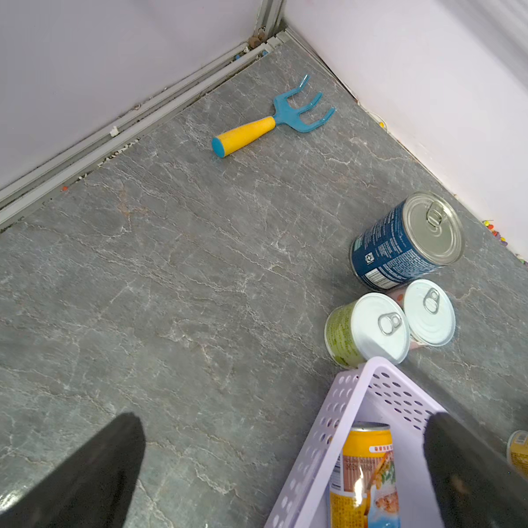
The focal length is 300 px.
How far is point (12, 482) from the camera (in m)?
0.23
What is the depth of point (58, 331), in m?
0.28
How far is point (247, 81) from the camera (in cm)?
46.0
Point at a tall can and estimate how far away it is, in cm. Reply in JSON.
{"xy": [411, 243], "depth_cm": 31.5}
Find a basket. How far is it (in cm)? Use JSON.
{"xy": [394, 394], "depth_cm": 31.2}
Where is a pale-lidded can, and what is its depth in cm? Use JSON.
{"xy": [361, 488], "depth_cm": 24.9}
